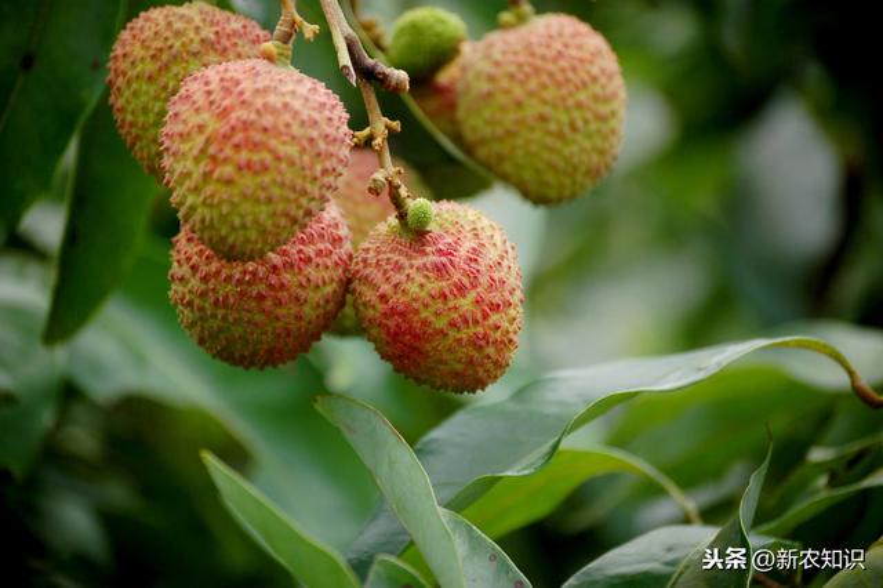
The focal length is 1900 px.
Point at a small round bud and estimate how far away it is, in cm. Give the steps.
Pixel: (425, 40)
Opposite edges: (392, 64), (461, 18)
Span in pixels = √((461 - 392)² + (64 - 18)²) = 83 px
True span ≈ 1.6 cm
Depth = focal length × true span / span in pixels = 1900 × 1.6 / 83 = 36.6 cm
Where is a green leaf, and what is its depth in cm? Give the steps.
Pixel: (556, 418)
Opposite edges: (349, 555), (879, 336)
Span in pixels = √((879 - 349)² + (555 - 336)²) = 573 px
True span ≈ 10.7 cm
Depth = focal length × true span / span in pixels = 1900 × 10.7 / 573 = 35.5 cm
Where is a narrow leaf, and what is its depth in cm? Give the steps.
Pixel: (98, 225)
Opposite edges: (65, 338), (104, 95)
Span in pixels = √((104 - 65)² + (338 - 95)²) = 246 px
True span ≈ 4.9 cm
Depth = focal length × true span / span in pixels = 1900 × 4.9 / 246 = 37.8 cm
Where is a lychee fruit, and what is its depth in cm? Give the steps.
Pixel: (253, 153)
Opposite edges: (213, 249), (289, 66)
Span in pixels = √((289 - 213)² + (249 - 66)²) = 198 px
True span ≈ 3.1 cm
Depth = focal length × true span / span in pixels = 1900 × 3.1 / 198 = 29.7 cm
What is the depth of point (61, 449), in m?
0.50
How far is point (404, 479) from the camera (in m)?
0.31
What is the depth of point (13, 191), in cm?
36.8
